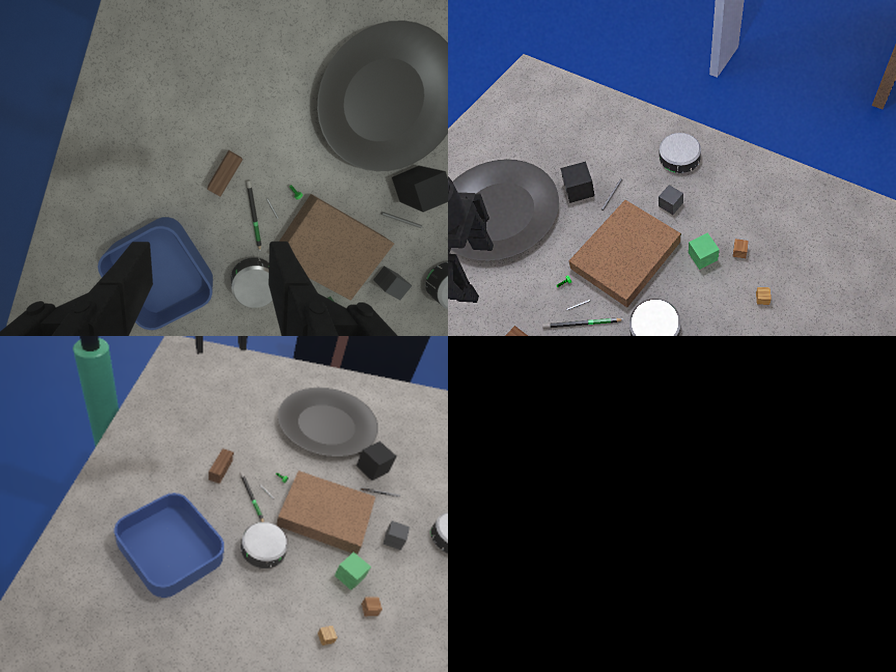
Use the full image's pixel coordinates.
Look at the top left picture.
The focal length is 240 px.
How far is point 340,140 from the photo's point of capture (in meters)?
0.394

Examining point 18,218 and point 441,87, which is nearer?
point 441,87

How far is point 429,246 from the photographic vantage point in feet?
1.464

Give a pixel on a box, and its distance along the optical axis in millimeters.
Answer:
[335,247], 410 millimeters

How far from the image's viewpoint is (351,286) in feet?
1.394

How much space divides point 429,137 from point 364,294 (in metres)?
0.315

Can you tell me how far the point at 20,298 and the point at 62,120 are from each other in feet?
2.890

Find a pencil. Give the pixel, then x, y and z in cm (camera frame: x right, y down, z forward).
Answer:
[253, 213], at (5.4, 8.1, 42.1)

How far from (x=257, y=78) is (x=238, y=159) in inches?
5.35

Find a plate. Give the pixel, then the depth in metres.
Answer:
[386, 95], 0.390 metres

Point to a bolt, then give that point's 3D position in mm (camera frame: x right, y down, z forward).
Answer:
[297, 194], at (129, 46, 414)

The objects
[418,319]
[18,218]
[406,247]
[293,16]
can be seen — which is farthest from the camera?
[18,218]

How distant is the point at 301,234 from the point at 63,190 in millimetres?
422

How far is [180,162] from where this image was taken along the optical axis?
1.346ft

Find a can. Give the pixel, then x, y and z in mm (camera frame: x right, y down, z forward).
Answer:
(252, 282), at (49, 202, 417)

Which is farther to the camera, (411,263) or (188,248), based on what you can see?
(411,263)

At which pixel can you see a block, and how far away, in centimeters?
(224, 173), 38.6 centimeters

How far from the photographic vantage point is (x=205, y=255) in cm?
44.4

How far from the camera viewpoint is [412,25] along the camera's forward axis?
358 millimetres

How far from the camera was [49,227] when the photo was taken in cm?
43.0

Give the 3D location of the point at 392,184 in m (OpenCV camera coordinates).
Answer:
(0.302, 0.028, 0.423)

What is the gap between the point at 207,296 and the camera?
43.1 cm

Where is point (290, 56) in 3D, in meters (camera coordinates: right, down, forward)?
(0.108, -0.180, 0.380)
